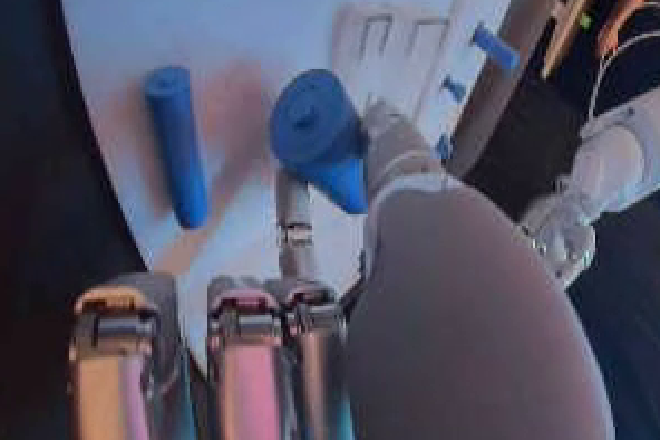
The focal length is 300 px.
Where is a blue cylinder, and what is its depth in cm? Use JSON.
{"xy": [177, 144], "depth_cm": 8.5}
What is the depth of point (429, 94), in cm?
23.8
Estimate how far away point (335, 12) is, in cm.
12.2
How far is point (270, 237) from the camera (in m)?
0.190
